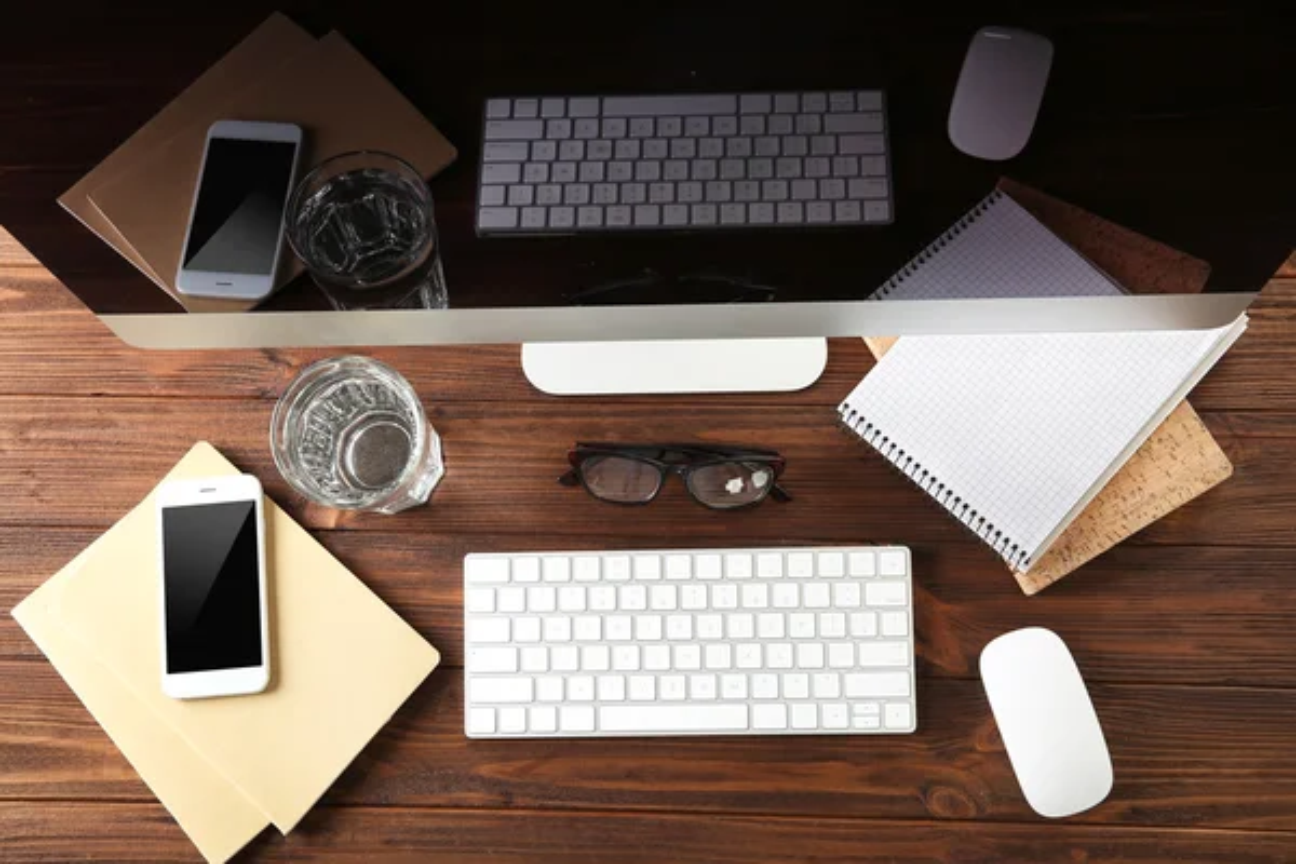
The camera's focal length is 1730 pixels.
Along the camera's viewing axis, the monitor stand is 96.1 cm out.
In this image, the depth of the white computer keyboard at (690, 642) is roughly 93.2 cm.
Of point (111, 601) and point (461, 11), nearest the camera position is point (461, 11).
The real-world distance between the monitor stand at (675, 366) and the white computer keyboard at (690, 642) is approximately 15.3 cm.
